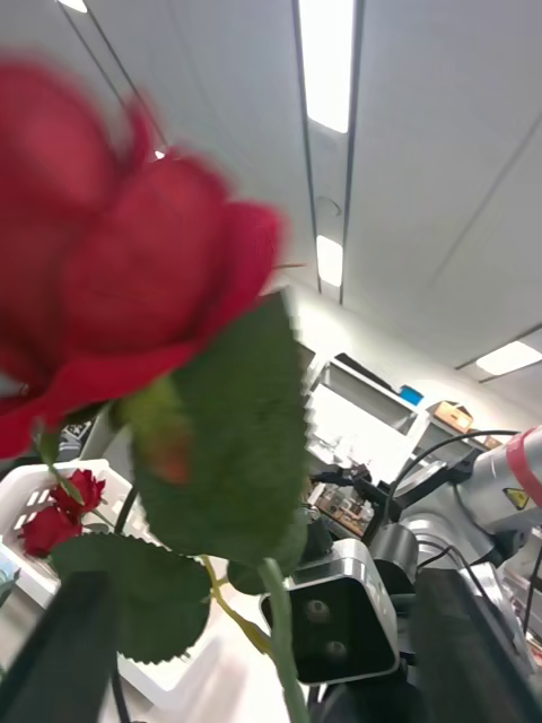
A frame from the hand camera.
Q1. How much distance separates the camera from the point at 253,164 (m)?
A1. 3.74

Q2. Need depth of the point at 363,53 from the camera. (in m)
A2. 2.20

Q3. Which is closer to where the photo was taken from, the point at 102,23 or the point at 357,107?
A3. point at 357,107

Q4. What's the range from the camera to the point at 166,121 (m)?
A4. 3.85

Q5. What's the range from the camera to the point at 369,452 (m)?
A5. 2.96

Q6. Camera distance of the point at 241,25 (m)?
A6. 2.48

